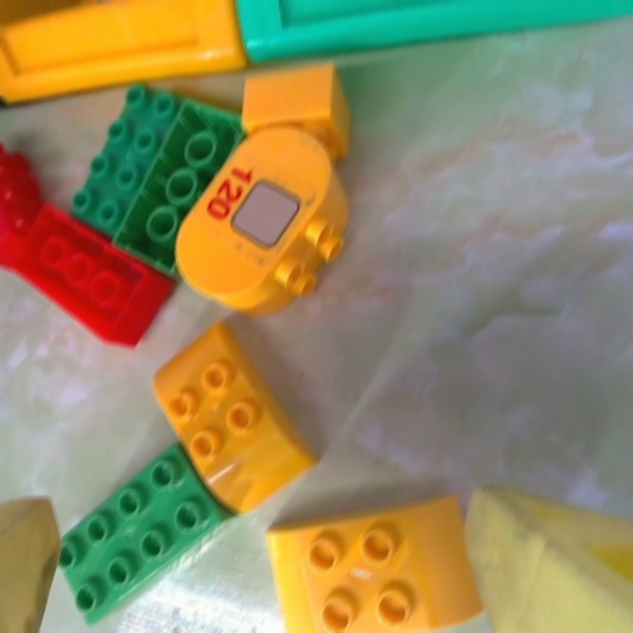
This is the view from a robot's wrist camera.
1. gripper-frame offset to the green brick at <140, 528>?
left by 0.040m; down by 0.067m; forward by 0.060m
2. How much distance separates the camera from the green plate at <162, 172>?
~0.204m
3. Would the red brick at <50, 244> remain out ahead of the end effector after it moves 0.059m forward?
yep
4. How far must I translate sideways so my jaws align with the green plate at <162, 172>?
left by 0.037m
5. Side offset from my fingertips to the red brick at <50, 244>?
left by 0.085m
